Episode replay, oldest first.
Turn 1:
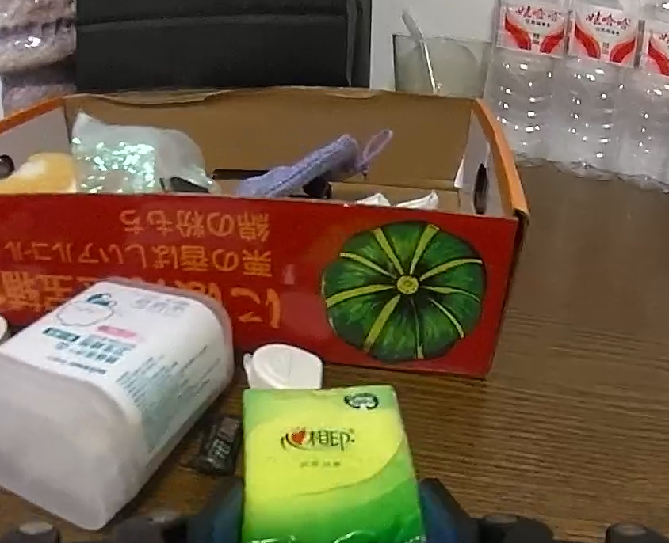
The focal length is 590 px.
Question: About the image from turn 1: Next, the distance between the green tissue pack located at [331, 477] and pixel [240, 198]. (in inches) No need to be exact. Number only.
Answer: 4

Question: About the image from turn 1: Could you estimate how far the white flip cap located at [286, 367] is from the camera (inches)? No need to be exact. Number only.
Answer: 9

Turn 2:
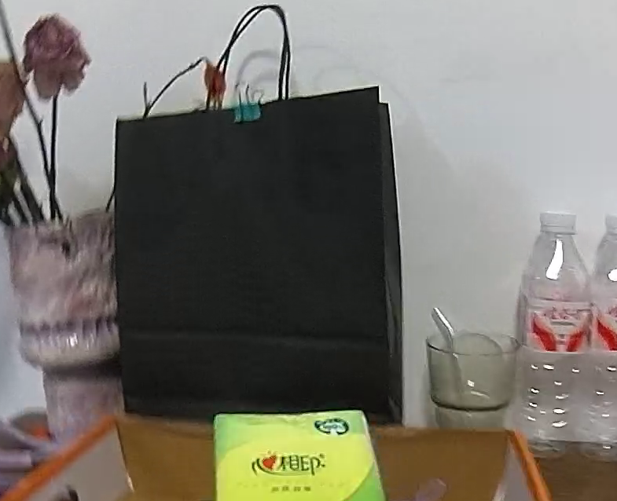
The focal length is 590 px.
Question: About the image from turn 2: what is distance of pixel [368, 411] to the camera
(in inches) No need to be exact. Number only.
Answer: 19

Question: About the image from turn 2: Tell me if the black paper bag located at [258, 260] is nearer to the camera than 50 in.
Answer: Yep

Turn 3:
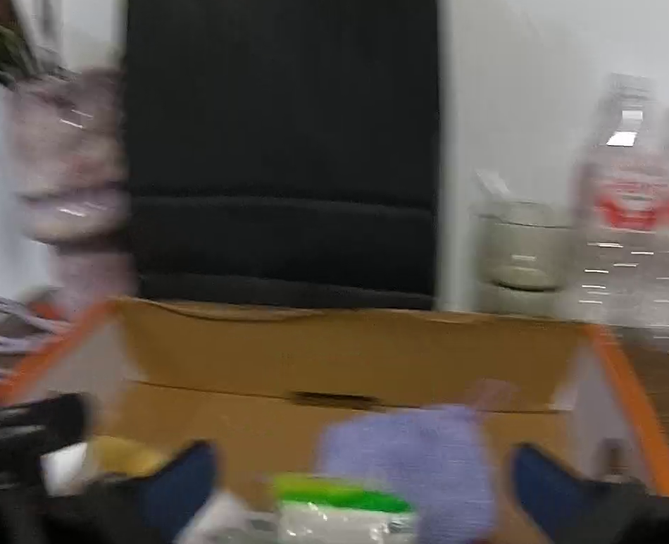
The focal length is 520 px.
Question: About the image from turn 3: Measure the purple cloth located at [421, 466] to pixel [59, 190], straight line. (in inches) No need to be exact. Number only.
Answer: 15

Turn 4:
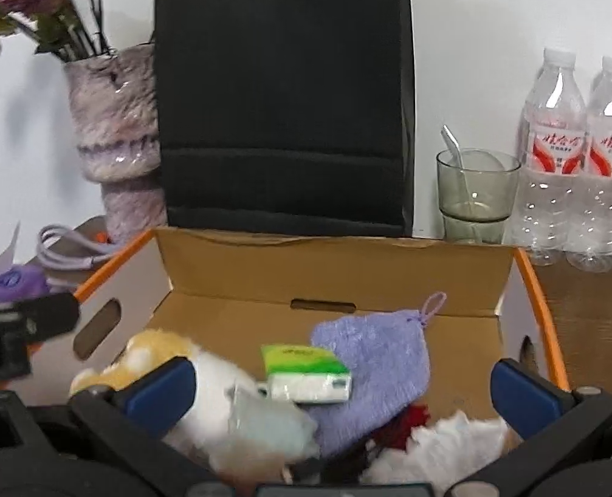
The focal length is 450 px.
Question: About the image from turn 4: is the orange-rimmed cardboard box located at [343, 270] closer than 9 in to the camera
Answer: Nope

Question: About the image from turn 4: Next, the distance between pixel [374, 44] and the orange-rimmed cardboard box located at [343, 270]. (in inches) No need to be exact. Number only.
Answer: 8

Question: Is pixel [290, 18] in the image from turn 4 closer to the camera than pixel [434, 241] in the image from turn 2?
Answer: Yep

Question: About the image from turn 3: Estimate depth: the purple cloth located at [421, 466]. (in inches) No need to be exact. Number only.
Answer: 9

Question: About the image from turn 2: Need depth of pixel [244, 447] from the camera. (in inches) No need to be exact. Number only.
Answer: 6

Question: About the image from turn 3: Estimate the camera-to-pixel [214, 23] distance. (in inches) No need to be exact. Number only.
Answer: 14

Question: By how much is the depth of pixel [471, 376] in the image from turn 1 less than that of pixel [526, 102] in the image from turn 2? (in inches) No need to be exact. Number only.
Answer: 12

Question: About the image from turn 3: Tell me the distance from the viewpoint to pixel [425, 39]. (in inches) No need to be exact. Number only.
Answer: 12

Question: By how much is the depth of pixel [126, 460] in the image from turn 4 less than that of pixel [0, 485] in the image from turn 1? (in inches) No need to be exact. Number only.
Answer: 4

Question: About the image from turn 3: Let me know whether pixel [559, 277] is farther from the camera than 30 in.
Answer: Nope

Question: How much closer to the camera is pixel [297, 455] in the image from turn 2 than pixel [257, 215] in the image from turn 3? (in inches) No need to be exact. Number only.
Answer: 9

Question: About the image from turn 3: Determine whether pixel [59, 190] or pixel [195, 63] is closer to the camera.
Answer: pixel [195, 63]

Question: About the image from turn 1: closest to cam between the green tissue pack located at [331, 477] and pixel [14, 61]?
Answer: green tissue pack located at [331, 477]

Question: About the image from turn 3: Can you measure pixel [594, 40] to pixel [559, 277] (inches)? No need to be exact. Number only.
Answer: 8

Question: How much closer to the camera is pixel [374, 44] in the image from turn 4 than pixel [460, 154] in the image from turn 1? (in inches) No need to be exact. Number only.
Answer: 3

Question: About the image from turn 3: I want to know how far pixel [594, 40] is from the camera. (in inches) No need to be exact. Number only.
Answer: 15

